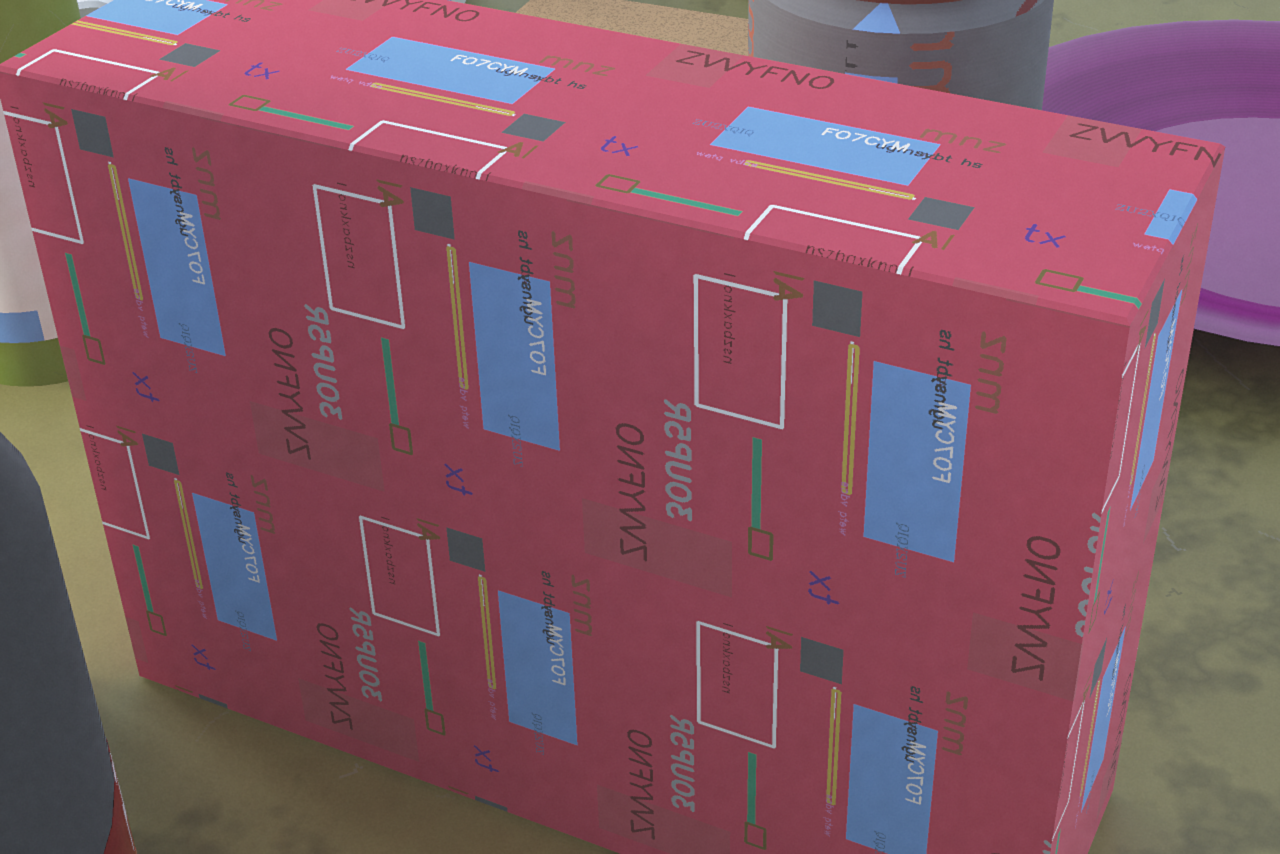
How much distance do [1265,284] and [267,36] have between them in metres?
0.33

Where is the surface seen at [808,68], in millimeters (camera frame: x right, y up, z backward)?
(31, 65, -342)

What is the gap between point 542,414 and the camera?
33.4cm

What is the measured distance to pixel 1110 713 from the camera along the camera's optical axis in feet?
1.20

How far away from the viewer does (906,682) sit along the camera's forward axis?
32.9cm

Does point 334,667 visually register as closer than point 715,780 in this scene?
No

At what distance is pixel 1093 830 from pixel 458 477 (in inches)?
5.97

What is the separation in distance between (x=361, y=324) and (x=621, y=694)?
8.8 cm

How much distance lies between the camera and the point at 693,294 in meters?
0.30

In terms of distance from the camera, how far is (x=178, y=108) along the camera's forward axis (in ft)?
1.10

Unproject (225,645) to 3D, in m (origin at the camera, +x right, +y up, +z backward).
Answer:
(-0.092, -0.048, -0.417)

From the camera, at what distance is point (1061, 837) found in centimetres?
34.4

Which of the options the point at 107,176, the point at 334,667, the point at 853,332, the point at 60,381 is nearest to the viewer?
the point at 853,332

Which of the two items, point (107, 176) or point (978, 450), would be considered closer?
point (978, 450)

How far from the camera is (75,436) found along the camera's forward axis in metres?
0.52

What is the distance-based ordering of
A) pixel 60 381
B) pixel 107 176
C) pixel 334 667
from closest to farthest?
pixel 107 176
pixel 334 667
pixel 60 381

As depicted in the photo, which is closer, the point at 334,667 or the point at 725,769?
the point at 725,769

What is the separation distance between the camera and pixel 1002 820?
336 mm

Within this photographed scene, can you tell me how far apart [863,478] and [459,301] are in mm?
77

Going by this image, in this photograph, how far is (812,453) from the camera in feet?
1.02

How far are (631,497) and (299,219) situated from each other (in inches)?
3.03

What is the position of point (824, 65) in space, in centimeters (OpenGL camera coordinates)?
(4.3, 8.5, -44.2)

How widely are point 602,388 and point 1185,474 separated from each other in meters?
0.23
